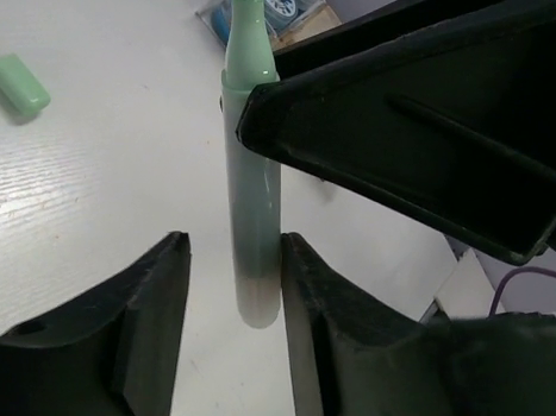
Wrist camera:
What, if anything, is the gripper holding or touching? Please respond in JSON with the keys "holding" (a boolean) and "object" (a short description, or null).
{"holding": true, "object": "a slender, pale green, pen-like object with a rounded lower end"}
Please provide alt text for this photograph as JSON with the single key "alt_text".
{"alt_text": "A dark robotic gripper holds a slender pale green, pen-like object upright above a white surface, with a small green piece lying at the left."}
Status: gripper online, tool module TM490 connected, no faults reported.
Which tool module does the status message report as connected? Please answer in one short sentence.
The connected tool module is TM490.
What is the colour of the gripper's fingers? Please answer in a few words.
Black or very dark.
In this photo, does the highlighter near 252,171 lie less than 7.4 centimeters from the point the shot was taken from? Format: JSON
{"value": false}
